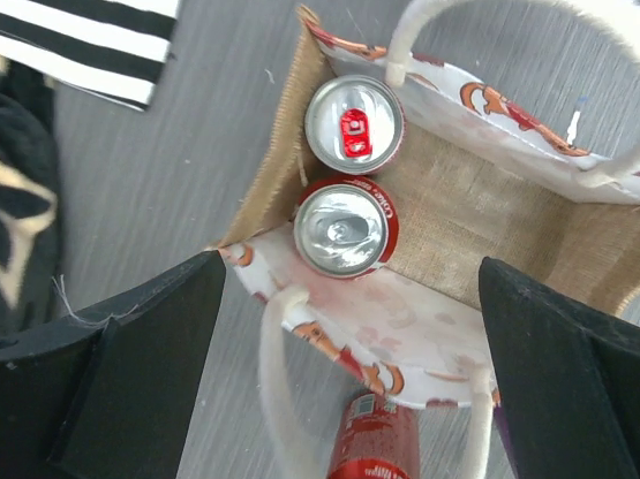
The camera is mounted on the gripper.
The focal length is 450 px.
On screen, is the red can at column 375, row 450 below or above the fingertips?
The red can at column 375, row 450 appears below the fingertips in the shot.

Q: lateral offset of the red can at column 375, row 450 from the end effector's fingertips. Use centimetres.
1.5 centimetres to the right, roughly.

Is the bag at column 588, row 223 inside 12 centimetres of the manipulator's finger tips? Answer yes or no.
no

